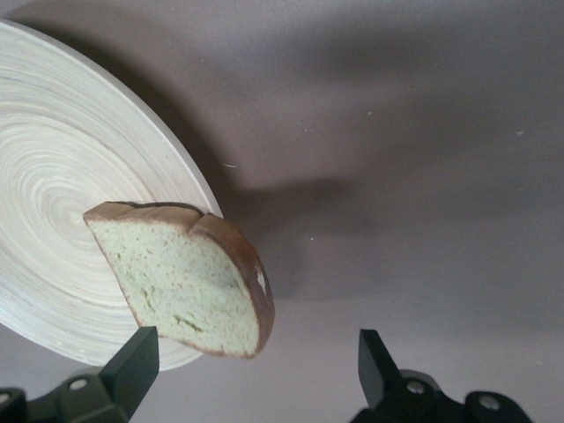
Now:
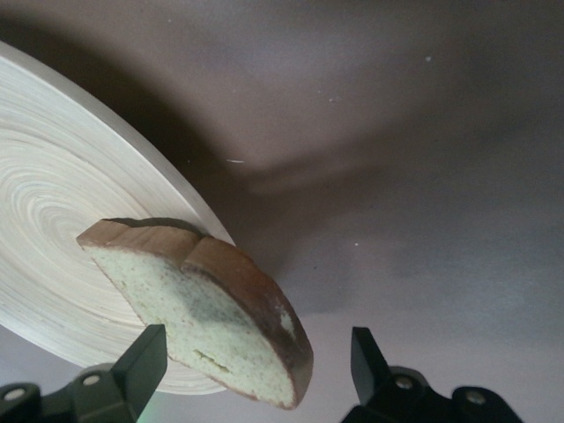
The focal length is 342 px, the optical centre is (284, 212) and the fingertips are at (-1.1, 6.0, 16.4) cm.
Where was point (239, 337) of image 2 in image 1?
[222, 292]
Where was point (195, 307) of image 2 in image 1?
[189, 268]
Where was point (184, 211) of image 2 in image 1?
[192, 195]
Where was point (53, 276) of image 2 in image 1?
[35, 254]
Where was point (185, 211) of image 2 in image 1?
[193, 194]
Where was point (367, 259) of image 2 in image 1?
[319, 252]
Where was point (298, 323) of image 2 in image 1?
[268, 283]
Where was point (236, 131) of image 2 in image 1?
[235, 143]
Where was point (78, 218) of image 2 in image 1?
[83, 199]
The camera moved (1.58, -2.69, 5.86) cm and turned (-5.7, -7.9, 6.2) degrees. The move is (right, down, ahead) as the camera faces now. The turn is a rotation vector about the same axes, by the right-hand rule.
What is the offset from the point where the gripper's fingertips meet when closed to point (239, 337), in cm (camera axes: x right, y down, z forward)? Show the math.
Match in image 1: (222, 292)
Lens distortion: small
Corrected for the turn = (222, 292) rotated by (5.7, 7.9, -6.2) degrees = (277, 259)
Disparity in y = 259 − 337 = -78 px
Pixels from centre = 259 − 212 = 47 px
Depth = (focal length × move down − pixels from centre × move ahead) ÷ disparity = (342 × (-2.69) − 47 × 5.86) ÷ (-78) = (-919.98 − 275.42) ÷ (-78) = -1195.4 ÷ (-78) = 15.3 cm
Right of the camera = (x − centre x) × depth ÷ focal length = (239 − 284) × 15.3 ÷ 342 = -2.0 cm
Down from the camera = (y − centre y) × depth ÷ focal length = (337 − 212) × 15.3 ÷ 342 = 5.6 cm
Offset = (right, down, depth) − fingertips = (-2.0, 5.6, 15.3) − (-1.1, 6.0, 16.4) = (-0.9, -0.4, -1.1) cm
Between the fingers? yes
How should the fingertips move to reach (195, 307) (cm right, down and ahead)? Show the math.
Match in image 1: (189, 268)
Lens distortion: small
Corrected for the turn = (189, 268) rotated by (5.7, 7.9, -6.2) degrees = (243, 240)
Disparity in y = 240 − 307 = -67 px
Pixels from centre = 240 − 212 = 28 px
Depth = (focal length × move down − pixels from centre × move ahead) ÷ disparity = (342 × (-2.69) − 28 × 5.86) ÷ (-67) = (-919.98 − 164.08) ÷ (-67) = -1084.06 ÷ (-67) = 16.2 cm
Right of the camera = (x − centre x) × depth ÷ focal length = (195 − 284) × 16.2 ÷ 342 = -4.2 cm
Down from the camera = (y − centre y) × depth ÷ focal length = (307 − 212) × 16.2 ÷ 342 = 4.5 cm
Offset = (right, down, depth) − fingertips = (-4.2, 4.5, 16.2) − (-1.1, 6.0, 16.4) = (-3.1, -1.5, -0.2) cm
Between the fingers? maybe
